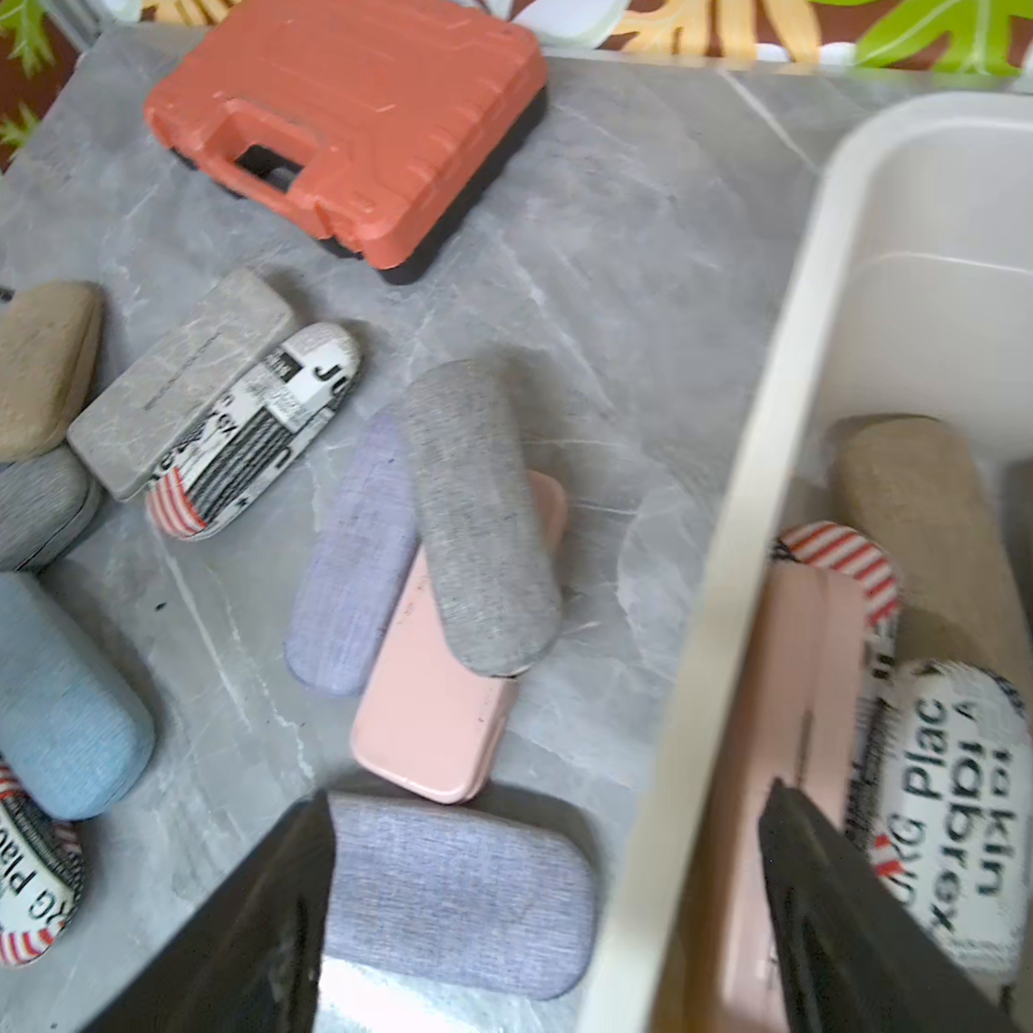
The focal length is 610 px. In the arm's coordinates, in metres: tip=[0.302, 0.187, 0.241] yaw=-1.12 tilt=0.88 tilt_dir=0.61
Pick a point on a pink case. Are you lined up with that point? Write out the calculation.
Pink case: at (433, 713)
Where the gripper would land if lowered straight down: (615, 790)
Gap right in the picture ≈ -0.087 m
Gap up in the picture ≈ 0.032 m
Picture right, in the arm's axes = (cos(yaw), sin(yaw)) = (cos(-1.12), sin(-1.12)) = (0.436, -0.900)
Picture up, in the arm's axes = (-sin(yaw), cos(yaw)) = (0.900, 0.436)
Move = gap right × picture right + gap up × picture up = -0.087 × (0.436, -0.900) + 0.032 × (0.900, 0.436) = (-0.009, 0.092) m
Target = tip + move = (0.302, 0.187) + (-0.009, 0.092) = (0.293, 0.279) m
Length of the move = √((-0.009)² + 0.092²) = 0.092 m
Lined up (within 0.02 m)? 0.092 ≥ 0.02, so no
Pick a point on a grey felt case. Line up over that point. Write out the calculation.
Grey felt case: at (148, 407)
Where the gripper would land if lowered straight down: (615, 790)
Gap right in the picture ≈ -0.291 m
Gap up in the picture ≈ 0.209 m
Picture right, in the arm's axes = (cos(yaw), sin(yaw)) = (cos(-1.12), sin(-1.12)) = (0.436, -0.900)
Picture up, in the arm's axes = (-sin(yaw), cos(yaw)) = (0.900, 0.436)
Move = gap right × picture right + gap up × picture up = -0.291 × (0.436, -0.900) + 0.209 × (0.900, 0.436) = (0.061, 0.353) m
Target = tip + move = (0.302, 0.187) + (0.061, 0.353) = (0.363, 0.540) m
Length of the move = √(0.061² + 0.353²) = 0.358 m
Lined up already (within 0.02 m)? 0.358 ≥ 0.02, so no
